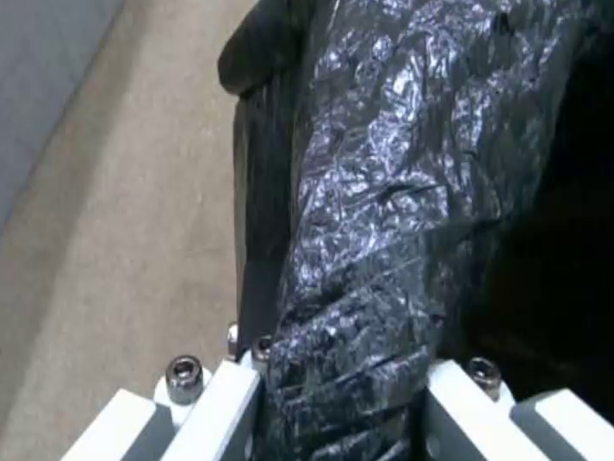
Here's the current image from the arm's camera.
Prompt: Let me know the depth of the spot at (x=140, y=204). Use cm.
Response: 49.1 cm

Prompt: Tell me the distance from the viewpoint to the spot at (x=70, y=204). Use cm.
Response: 49.2 cm

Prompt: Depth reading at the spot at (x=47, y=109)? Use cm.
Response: 50.5 cm

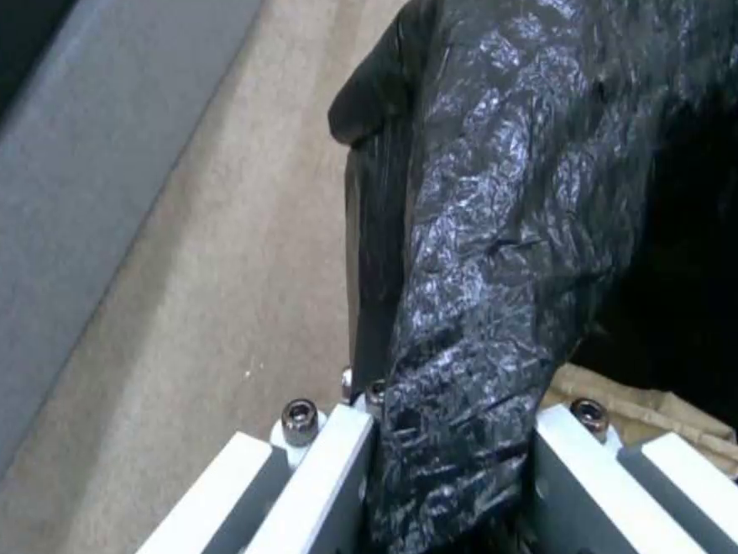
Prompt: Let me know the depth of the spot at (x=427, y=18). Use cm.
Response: 11.1 cm

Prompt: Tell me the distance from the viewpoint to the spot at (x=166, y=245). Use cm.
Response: 50.9 cm

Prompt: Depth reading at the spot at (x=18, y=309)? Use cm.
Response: 39.0 cm

